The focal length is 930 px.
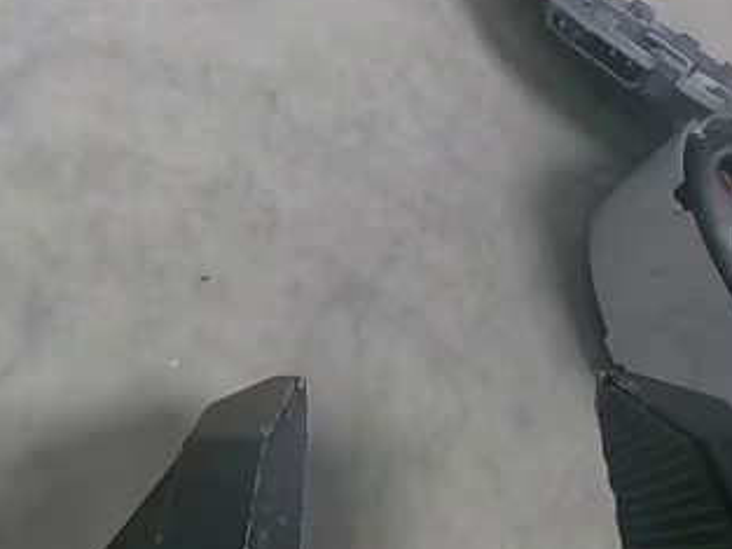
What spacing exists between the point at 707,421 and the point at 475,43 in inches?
5.60

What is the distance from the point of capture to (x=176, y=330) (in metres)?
0.118

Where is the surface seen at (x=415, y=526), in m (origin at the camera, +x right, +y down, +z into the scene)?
(0.007, 0.034, 0.120)

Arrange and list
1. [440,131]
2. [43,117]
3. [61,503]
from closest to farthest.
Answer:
[61,503]
[43,117]
[440,131]

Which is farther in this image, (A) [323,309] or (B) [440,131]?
(B) [440,131]

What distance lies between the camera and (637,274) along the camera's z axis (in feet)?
0.518

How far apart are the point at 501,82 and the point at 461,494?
10.7cm

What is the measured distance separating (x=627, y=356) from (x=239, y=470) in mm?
95

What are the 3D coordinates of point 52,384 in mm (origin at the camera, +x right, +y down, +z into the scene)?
(-36, 13, 105)

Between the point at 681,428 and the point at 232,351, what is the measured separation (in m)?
0.061

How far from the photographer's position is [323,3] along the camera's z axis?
184mm

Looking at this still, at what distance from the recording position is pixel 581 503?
14.0 centimetres

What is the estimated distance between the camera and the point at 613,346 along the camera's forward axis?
0.160m

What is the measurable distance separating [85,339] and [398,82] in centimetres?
9.3

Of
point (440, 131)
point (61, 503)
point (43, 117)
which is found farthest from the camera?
point (440, 131)

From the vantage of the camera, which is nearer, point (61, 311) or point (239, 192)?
point (61, 311)

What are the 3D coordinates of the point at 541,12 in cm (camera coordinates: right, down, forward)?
(4.5, -6.6, 23.6)

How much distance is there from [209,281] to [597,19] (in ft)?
0.406

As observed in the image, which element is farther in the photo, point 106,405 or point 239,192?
point 239,192

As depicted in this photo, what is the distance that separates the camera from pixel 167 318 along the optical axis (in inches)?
4.66

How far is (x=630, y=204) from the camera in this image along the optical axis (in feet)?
0.550

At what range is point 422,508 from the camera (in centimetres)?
12.2

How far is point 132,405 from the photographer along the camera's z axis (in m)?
0.108
